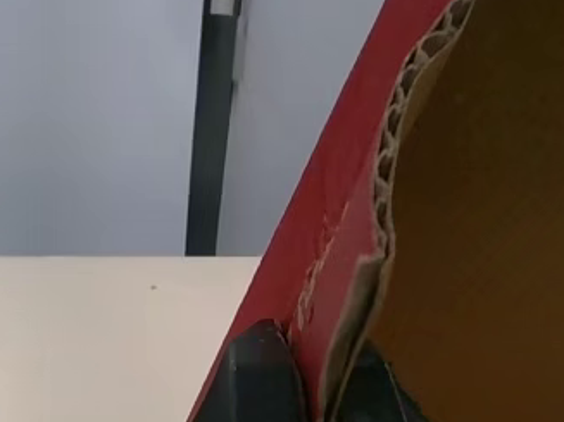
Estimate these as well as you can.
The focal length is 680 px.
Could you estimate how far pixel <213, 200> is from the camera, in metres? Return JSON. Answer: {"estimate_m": 0.818}
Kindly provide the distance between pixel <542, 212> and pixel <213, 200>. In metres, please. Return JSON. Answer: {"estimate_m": 0.682}
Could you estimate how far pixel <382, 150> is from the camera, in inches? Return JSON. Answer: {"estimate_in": 2.7}
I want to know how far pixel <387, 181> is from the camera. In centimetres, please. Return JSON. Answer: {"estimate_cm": 7.0}
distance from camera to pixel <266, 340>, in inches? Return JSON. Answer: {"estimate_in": 3.1}
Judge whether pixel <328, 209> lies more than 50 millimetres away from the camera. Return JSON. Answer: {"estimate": true}
